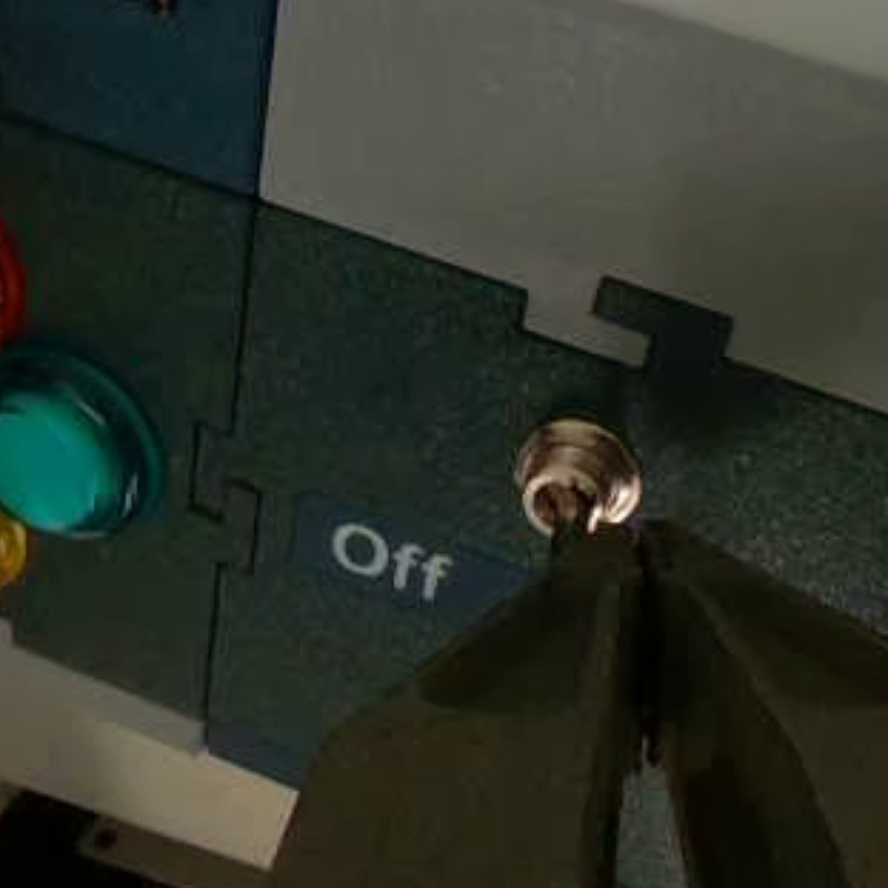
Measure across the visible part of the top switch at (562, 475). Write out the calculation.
True span ~ 1.6 cm
Edge pixels: (515, 479), (640, 470)
Apparent span = sqrt((640 - 515)**2 + (479 - 470)**2) = 125 px
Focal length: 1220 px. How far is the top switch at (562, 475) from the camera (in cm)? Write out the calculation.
Distance = focal length * true span / apparent span = 1220 * 1.6 / 125 = 15.6 cm
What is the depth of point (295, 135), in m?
0.150
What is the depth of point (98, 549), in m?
0.194
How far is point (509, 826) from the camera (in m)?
0.074
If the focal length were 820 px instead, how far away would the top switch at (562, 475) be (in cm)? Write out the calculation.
Distance = focal length * true span / apparent span = 820 * 1.6 / 125 = 10.5 cm
